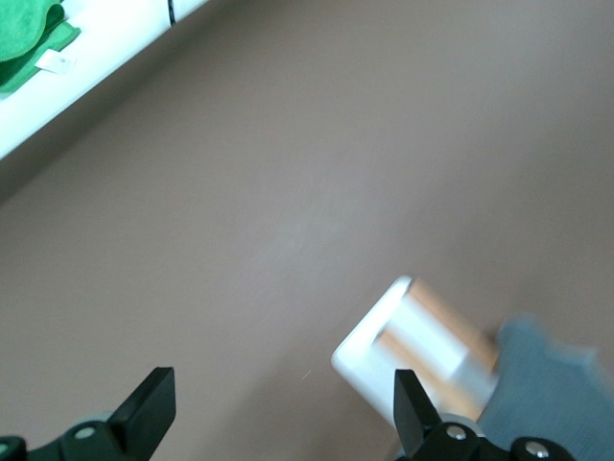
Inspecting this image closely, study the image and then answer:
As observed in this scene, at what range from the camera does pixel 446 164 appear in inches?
15.91

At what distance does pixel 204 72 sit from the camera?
0.419 metres

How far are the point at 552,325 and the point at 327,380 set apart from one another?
0.232 meters

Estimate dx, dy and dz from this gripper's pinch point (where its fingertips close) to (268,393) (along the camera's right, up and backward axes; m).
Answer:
(-0.029, -0.086, -0.181)

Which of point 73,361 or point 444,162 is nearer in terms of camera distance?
point 73,361

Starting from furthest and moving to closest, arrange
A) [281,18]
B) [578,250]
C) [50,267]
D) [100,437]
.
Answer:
[281,18] → [578,250] → [50,267] → [100,437]

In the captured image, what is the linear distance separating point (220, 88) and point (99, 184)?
0.544 feet

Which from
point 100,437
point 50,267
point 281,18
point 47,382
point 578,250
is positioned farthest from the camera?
point 281,18

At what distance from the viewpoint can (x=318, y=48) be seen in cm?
43.1

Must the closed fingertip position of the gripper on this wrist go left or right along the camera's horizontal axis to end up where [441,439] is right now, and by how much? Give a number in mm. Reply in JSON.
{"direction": "right", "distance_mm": 46}

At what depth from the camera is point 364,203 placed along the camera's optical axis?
39.1cm

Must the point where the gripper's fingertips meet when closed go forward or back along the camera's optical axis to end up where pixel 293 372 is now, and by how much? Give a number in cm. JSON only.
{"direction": "forward", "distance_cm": 18.6}

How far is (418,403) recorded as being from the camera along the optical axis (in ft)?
0.396

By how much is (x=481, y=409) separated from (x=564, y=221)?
216mm

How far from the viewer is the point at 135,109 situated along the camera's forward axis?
15.95 inches

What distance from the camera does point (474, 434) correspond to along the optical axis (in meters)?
0.103

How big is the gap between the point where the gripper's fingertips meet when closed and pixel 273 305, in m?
0.201

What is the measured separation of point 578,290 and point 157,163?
0.457m

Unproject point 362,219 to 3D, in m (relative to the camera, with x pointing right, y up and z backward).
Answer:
(0.054, 0.016, -0.387)

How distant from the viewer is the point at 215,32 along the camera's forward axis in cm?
43.1

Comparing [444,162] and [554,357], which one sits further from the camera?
[444,162]

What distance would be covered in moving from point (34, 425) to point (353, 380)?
0.958 feet

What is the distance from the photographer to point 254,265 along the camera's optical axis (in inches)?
14.65

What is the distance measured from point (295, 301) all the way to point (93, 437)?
269 millimetres

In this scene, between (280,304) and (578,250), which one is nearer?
(280,304)

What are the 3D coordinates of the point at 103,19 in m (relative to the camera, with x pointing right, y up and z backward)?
(-0.235, 0.244, -0.419)

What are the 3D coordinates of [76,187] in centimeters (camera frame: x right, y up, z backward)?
(-24.3, 4.9, -38.3)
